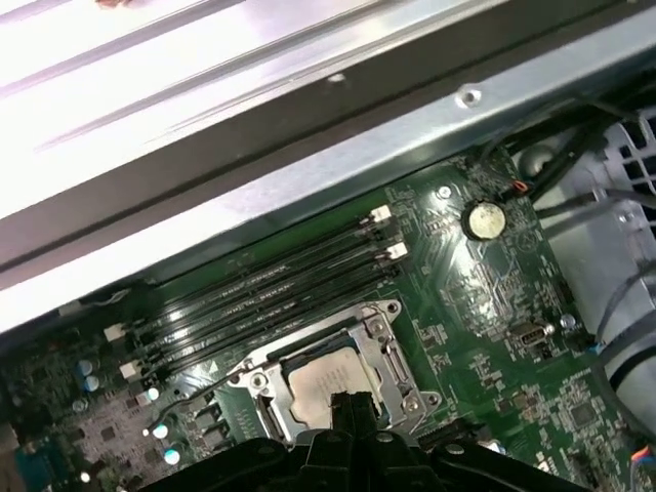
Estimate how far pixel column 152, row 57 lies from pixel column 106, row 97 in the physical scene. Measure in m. 0.037 meters
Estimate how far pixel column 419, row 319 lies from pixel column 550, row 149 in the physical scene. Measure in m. 0.131 meters
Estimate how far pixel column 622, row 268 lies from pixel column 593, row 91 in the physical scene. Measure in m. 0.107 meters
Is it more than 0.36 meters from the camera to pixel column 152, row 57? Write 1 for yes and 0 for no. 0
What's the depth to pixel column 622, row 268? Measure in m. 0.243 meters
